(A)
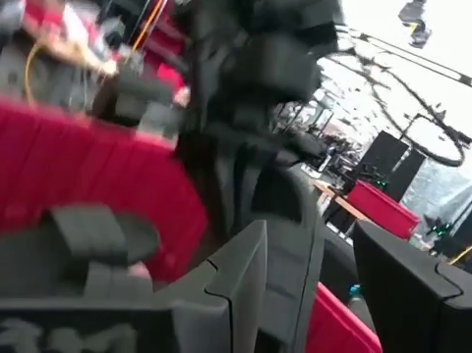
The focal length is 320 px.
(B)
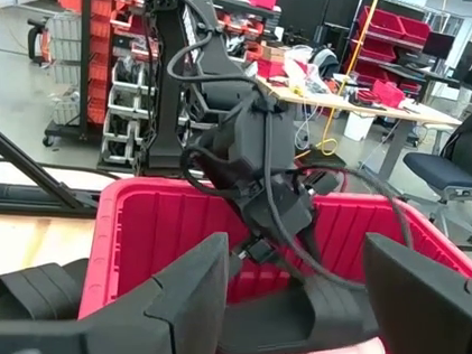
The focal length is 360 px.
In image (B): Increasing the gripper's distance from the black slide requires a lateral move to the left.
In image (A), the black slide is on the left.
